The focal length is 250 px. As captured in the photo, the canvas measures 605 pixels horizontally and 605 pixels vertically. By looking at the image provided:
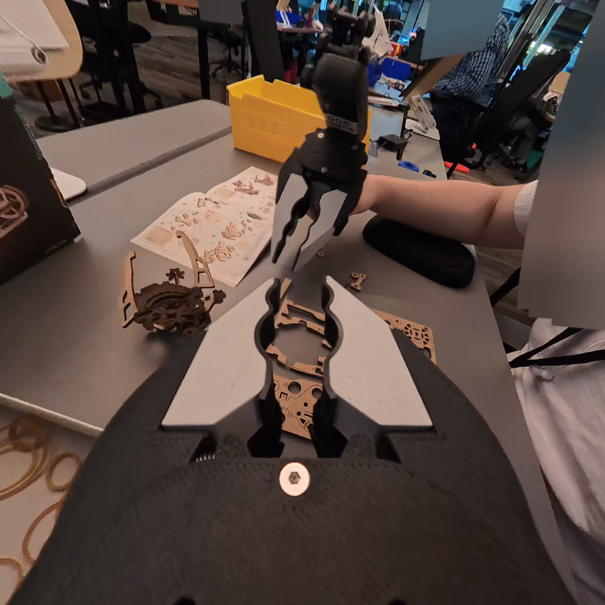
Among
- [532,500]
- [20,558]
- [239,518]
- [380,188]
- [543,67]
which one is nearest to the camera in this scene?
[239,518]

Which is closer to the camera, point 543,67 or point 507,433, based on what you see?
point 507,433

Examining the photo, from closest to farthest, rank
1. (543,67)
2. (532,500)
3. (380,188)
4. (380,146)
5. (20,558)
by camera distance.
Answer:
1. (20,558)
2. (532,500)
3. (380,188)
4. (380,146)
5. (543,67)

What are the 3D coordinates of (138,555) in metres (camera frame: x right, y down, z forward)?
(-0.027, 0.041, 0.041)

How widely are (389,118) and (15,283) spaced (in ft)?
4.901

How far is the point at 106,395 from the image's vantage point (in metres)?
0.194

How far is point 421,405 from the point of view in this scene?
0.222ft

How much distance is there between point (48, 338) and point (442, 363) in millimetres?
377

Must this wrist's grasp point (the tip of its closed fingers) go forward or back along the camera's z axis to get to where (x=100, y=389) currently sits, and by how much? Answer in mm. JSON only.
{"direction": "forward", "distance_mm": 43}

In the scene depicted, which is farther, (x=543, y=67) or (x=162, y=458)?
(x=543, y=67)

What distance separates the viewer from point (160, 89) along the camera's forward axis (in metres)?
2.896

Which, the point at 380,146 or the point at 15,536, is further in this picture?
the point at 380,146

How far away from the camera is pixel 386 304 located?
328 millimetres

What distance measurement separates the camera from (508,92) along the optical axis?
64.30 inches

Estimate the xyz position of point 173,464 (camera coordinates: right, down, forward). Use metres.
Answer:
(-0.029, 0.036, 0.056)

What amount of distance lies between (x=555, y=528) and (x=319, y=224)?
32.7cm

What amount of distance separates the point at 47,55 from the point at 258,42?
41.58 inches

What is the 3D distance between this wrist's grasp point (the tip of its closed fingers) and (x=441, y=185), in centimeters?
34.3

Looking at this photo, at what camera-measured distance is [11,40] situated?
0.760ft

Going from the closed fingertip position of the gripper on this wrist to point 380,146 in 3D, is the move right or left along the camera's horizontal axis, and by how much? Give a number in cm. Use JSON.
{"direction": "right", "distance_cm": 27.5}

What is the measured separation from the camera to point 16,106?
20.0 cm

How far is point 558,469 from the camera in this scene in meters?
0.242

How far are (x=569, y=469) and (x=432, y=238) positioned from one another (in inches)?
12.72

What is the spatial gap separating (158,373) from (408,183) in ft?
1.320

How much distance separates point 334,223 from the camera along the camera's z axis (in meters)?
0.276

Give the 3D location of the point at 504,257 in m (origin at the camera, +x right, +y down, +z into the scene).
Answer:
(1.576, -0.348, 1.982)

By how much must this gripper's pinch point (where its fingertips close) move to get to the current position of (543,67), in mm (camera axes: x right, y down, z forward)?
(1444, -1393, 1366)
